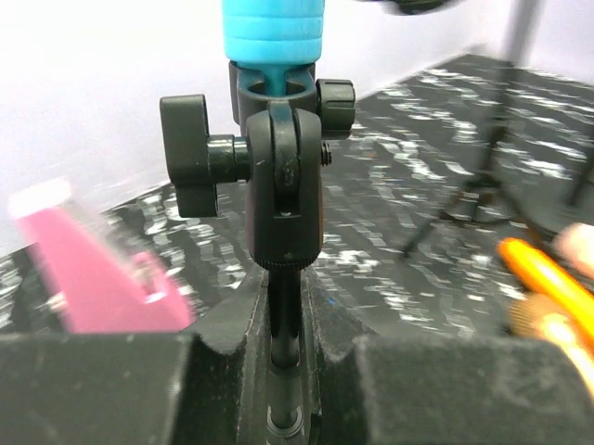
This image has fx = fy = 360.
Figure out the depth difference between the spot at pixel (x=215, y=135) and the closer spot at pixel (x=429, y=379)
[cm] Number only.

6.2

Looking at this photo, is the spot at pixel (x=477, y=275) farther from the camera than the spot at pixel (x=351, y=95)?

Yes.

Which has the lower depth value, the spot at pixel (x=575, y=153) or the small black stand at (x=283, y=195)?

small black stand at (x=283, y=195)

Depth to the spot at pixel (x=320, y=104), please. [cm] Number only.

10.7

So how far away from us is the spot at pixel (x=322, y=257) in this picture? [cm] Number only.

45.4

